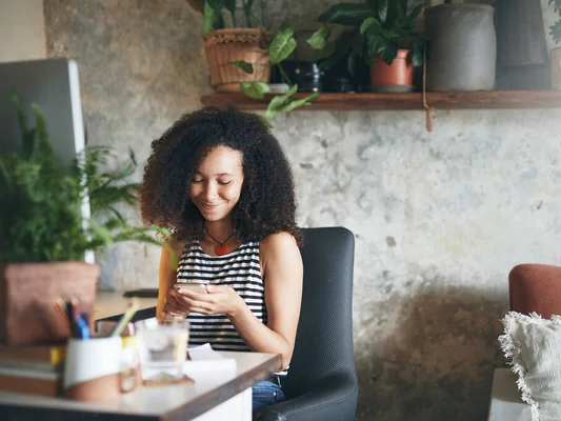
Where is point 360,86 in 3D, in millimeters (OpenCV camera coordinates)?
(288, -445, 2697)

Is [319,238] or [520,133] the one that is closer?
[319,238]

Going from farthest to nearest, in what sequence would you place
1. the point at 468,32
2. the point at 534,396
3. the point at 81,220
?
1. the point at 468,32
2. the point at 534,396
3. the point at 81,220

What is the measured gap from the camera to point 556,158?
2584 mm

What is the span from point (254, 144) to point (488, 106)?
0.97 metres

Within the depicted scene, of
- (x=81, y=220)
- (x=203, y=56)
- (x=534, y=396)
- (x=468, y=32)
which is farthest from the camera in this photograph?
(x=203, y=56)

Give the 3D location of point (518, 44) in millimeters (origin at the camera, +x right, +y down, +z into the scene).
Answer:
(789, -550, 2485)

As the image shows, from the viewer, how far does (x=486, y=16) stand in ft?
8.17

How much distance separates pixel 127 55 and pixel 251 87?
691mm

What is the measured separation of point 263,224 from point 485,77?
99 centimetres

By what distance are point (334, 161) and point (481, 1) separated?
766 mm

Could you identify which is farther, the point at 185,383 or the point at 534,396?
the point at 534,396

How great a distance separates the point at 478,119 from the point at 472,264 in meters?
0.52

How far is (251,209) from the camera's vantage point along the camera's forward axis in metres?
2.08

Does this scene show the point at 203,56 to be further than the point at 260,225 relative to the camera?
Yes

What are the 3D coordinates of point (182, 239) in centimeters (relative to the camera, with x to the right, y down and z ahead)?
(-28, 8, 217)

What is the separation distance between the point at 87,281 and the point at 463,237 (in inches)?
70.2

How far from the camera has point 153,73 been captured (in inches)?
119

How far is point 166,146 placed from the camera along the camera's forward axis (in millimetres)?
2051

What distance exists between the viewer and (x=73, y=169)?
46.7 inches

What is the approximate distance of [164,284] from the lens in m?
2.16

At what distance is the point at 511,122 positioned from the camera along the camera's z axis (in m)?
2.62

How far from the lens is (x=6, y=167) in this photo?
3.83ft
